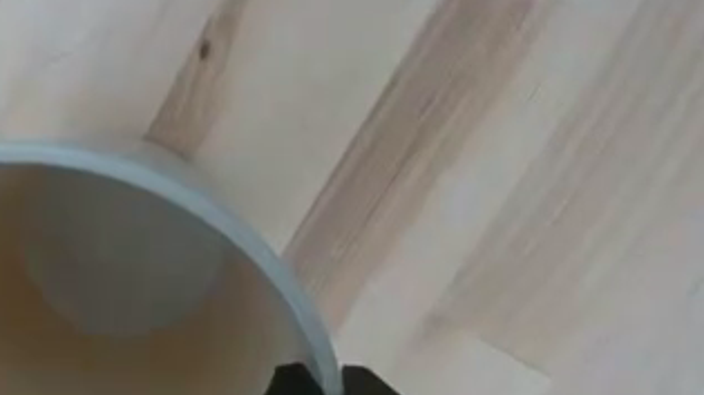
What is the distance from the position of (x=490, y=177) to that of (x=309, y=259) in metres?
0.054

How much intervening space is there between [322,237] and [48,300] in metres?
0.074

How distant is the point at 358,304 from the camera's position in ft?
0.676

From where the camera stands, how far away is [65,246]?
0.562 ft

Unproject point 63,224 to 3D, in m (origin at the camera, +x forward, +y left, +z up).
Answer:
(0.169, 0.070, -0.006)

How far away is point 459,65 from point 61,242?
11.0cm

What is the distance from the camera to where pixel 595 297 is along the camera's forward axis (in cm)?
21.9

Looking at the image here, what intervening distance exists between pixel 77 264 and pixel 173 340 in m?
0.031

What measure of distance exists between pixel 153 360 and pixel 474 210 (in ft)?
0.315

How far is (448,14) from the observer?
0.192 meters

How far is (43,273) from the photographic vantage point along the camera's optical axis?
0.169 meters

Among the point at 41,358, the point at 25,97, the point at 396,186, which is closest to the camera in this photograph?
the point at 41,358

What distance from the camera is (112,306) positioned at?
7.07 inches

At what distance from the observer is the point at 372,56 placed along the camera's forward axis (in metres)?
0.191

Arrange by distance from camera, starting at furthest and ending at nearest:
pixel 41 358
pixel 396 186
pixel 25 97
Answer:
pixel 396 186
pixel 25 97
pixel 41 358

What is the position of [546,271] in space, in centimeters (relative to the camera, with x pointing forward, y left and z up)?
(21.4, -5.5, -2.2)

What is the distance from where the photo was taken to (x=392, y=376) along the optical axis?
21.3 centimetres

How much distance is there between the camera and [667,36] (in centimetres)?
20.4

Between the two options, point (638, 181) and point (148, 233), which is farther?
point (638, 181)

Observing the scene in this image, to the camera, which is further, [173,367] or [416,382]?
[416,382]

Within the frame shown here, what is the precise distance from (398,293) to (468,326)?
2.4cm

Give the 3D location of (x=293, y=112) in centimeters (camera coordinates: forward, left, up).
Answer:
(19.1, 1.6, 2.2)
